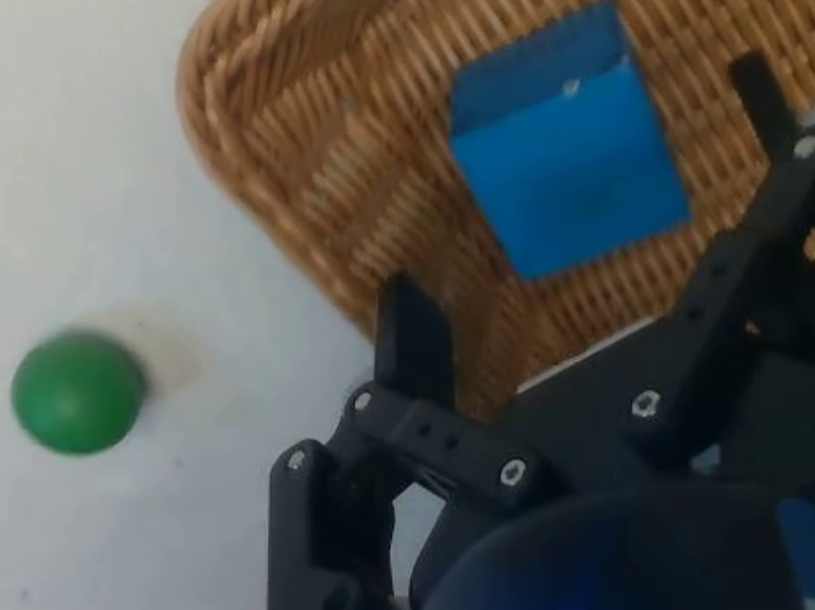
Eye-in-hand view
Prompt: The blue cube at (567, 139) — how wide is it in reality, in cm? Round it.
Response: The real width of the blue cube at (567, 139) is roughly 5 cm.

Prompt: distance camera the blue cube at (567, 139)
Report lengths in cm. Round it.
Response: Looking through the camera, the blue cube at (567, 139) is about 27 cm away.

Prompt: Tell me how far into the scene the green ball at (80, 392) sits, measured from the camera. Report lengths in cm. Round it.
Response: The green ball at (80, 392) is at a depth of 37 cm.

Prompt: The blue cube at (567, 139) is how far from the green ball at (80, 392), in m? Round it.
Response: Measured point to point, the green ball at (80, 392) and the blue cube at (567, 139) are 0.20 m apart.

